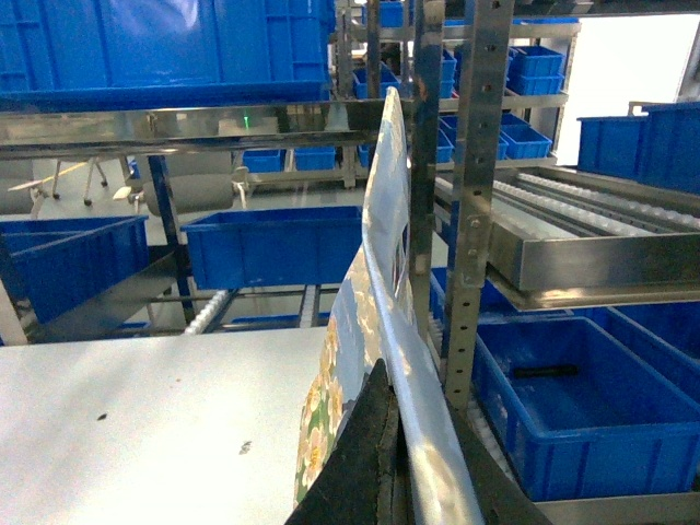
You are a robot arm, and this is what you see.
Quick one: pixel [563, 336] nearer the lens than pixel [254, 102]? Reply YES or NO. NO
